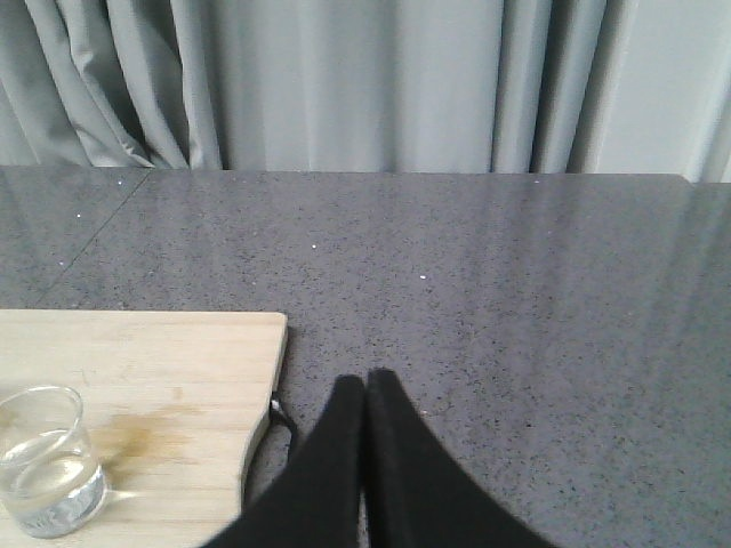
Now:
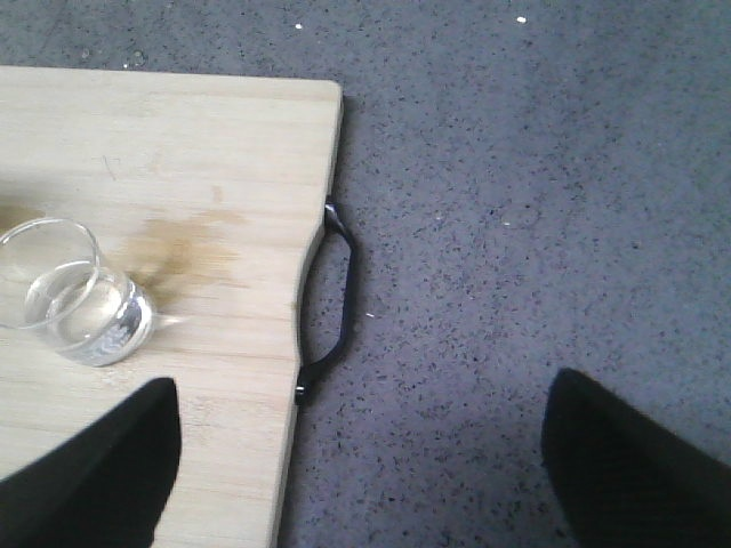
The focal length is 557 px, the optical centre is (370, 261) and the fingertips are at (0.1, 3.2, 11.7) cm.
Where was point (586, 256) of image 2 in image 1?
[490, 433]
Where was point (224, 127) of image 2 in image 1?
[188, 345]
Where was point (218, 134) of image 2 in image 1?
[183, 350]
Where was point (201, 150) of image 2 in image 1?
[167, 361]
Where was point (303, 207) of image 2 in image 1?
[251, 399]
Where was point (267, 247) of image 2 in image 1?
[218, 431]
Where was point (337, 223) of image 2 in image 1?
[280, 413]
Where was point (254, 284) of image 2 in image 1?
[203, 461]
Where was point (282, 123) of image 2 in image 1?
[238, 341]
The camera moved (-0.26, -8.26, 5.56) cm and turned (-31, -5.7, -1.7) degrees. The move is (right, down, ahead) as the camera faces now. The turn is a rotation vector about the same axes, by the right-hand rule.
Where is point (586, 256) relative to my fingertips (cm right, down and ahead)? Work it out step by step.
In image 1: (490, 433)
Lens distortion: small
Corrected for the turn = (490, 433) rotated by (31, 5.7, 1.7) degrees = (547, 128)
Disparity in y = 128 - 256 = -128 px
Pixels from centre = 128 - 261 = -133 px
Depth = (focal length × move down - pixels from centre × move ahead) / disparity = (557 × (-8.26) - (-133) × 5.56) / (-128) = (-4600.82 - (-739.48)) / (-128) = -3861.34 / (-128) = 30.2 cm
Right of the camera = (x - centre x) × depth / focal length = (586 - 370) × 30.2 / 557 = 11.7 cm
Down from the camera = (y - centre y) × depth / focal length = (256 - 261) × 30.2 / 557 = -0.3 cm
Offset = (right, down, depth) - fingertips = (11.7, -0.3, 30.2) - (0.1, 3.2, 11.7) = (11.6, -3.5, 18.5) cm
Would the fingertips close on that exact spot? no
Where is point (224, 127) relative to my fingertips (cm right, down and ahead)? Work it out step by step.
In image 1: (188, 345)
Lens distortion: small
Corrected for the turn = (188, 345) rotated by (31, 5.7, 1.7) degrees = (240, 28)
Disparity in y = 28 - 127 = -99 px
Pixels from centre = 28 - 261 = -233 px
Depth = (focal length × move down - pixels from centre × move ahead) / disparity = (557 × (-8.26) - (-233) × 5.56) / (-99) = (-4600.82 - (-1295.48)) / (-99) = -3305.34 / (-99) = 33.4 cm
Right of the camera = (x - centre x) × depth / focal length = (224 - 370) × 33.4 / 557 = -8.8 cm
Down from the camera = (y - centre y) × depth / focal length = (127 - 261) × 33.4 / 557 = -8.0 cm
Offset = (right, down, depth) - fingertips = (-8.8, -8.0, 33.4) - (0.1, 3.2, 11.7) = (-8.9, -11.2, 21.7) cm
Would the fingertips close on that exact spot? no
